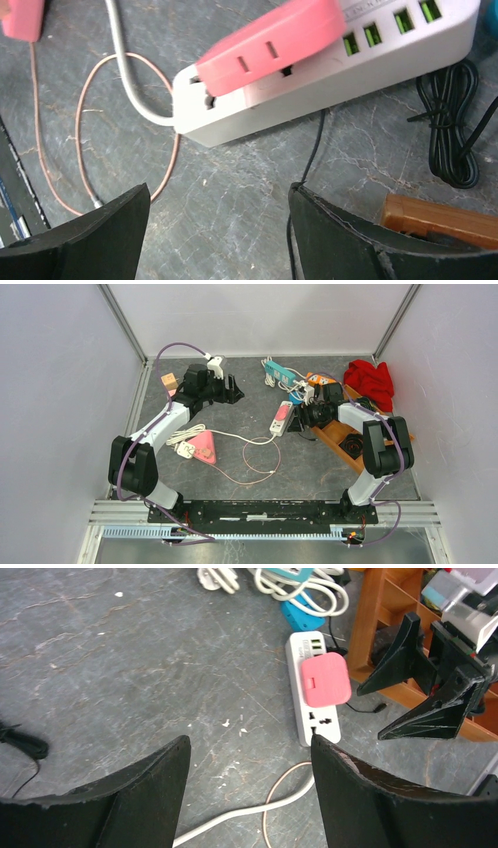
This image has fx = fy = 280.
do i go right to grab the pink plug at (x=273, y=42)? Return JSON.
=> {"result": true}
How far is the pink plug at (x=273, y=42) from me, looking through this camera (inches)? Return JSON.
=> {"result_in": 4.2}
